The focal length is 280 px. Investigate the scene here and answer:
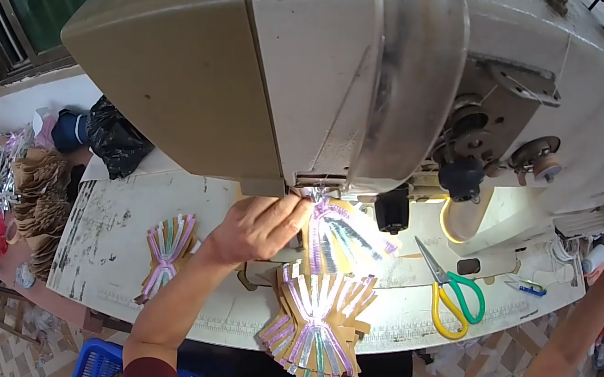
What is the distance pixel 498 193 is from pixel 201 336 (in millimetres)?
482

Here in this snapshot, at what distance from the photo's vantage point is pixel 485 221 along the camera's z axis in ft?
1.150

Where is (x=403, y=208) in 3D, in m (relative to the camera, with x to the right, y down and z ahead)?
(0.061, 0.013, 0.163)

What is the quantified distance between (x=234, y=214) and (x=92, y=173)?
0.498m

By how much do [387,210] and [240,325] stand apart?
34.1 cm

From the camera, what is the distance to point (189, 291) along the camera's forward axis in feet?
0.999

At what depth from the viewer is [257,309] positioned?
0.413m

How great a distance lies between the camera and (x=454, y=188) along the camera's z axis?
113mm

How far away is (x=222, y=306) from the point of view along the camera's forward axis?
1.354 feet

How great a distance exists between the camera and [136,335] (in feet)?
0.925

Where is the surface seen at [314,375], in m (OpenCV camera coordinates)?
(0.023, 0.258, 0.328)

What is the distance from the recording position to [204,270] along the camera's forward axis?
0.305m

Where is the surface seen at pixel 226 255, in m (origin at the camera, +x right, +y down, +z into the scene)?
(-0.084, 0.077, 0.308)

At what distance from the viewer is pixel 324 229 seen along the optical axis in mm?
295

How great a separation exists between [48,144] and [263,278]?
0.776 meters

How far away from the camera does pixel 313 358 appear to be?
341mm
